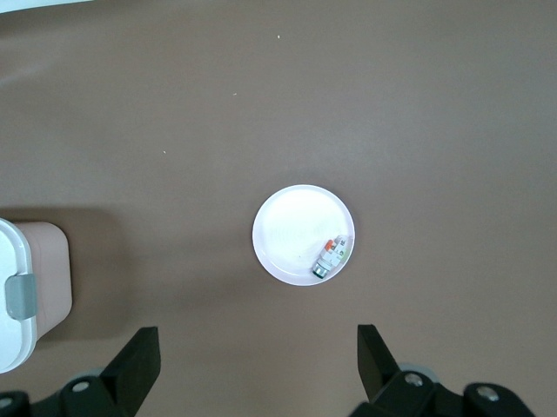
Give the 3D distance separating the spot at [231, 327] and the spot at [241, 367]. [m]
I get 0.080 m.

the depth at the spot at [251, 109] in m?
Depth: 0.610 m.

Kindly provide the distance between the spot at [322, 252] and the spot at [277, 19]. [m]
My estimate is 0.426 m.

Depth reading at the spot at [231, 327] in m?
It's roughly 0.640 m from the lens.

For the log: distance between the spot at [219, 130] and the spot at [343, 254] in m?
Approximately 0.316 m.

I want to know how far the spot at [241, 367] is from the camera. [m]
Its depth is about 0.645 m.

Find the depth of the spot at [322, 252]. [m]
0.611 m, roughly.

